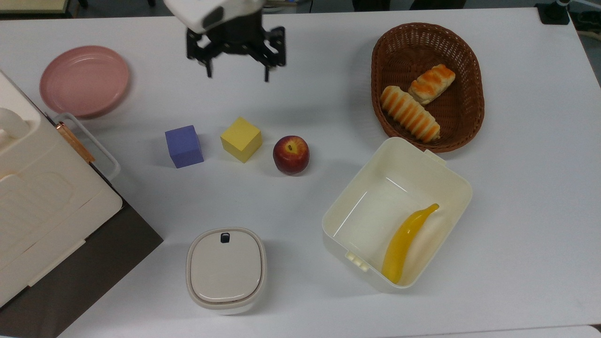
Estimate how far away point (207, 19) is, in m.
0.501
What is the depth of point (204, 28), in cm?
60.2
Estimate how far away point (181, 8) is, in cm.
48.8
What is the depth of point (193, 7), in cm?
48.6
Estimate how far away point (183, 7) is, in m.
0.488
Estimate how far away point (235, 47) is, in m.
0.621
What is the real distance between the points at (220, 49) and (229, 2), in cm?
12.2
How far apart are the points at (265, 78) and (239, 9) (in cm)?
17.3
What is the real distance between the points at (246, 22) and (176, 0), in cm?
9.5
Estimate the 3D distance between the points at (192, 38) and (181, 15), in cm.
11.8
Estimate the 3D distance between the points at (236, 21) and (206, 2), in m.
0.063
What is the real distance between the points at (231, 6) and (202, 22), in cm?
4.1
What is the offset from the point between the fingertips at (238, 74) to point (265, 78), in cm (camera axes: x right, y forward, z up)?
4.6, -1.1, -0.9
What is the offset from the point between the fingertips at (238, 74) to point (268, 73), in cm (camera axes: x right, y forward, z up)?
5.1, -1.5, -0.1
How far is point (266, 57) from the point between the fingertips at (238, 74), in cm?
6.6
